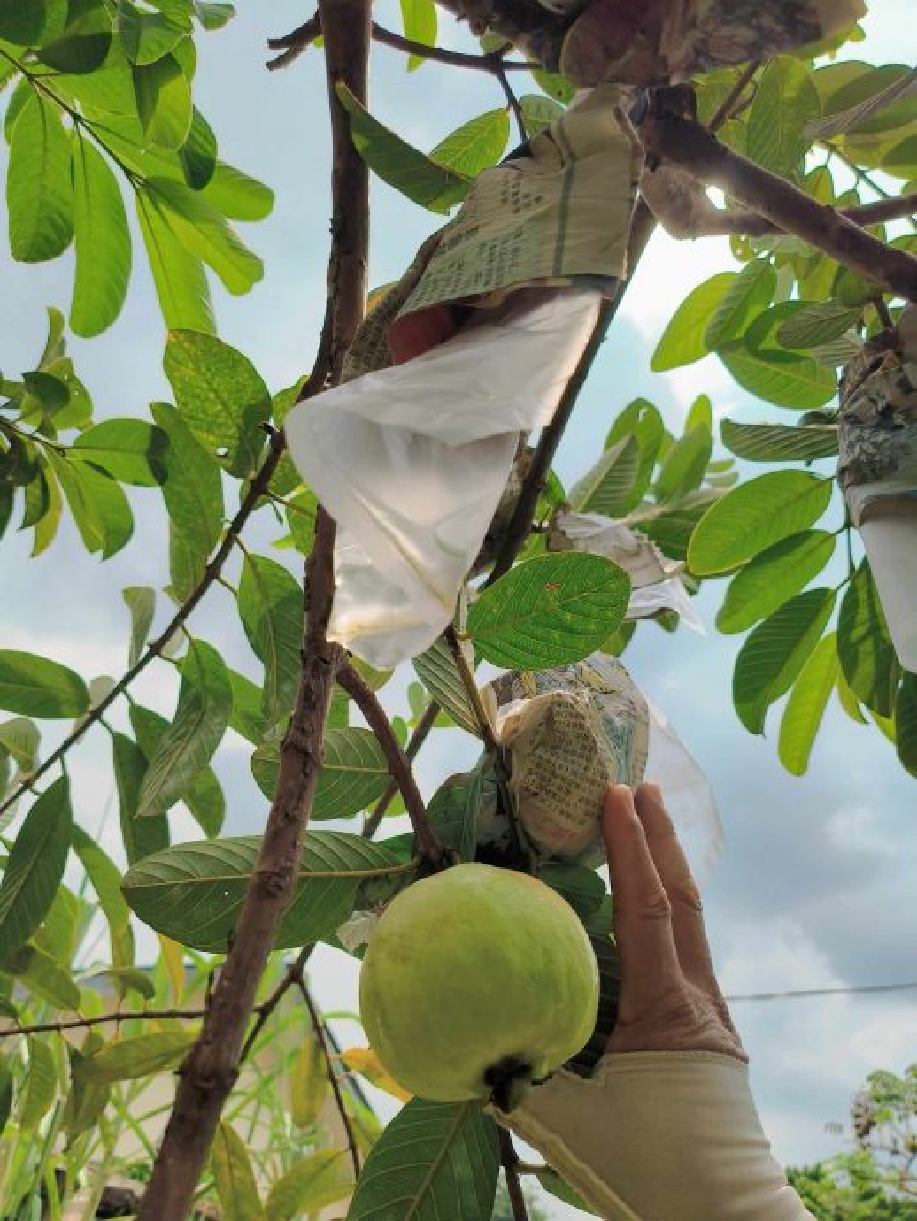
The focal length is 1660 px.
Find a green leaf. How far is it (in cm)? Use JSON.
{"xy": [225, 875], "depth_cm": 72.1}
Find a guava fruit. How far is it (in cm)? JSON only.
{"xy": [477, 984], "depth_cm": 60.6}
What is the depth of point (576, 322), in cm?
64.8
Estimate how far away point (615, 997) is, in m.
0.743
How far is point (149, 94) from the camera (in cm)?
89.3
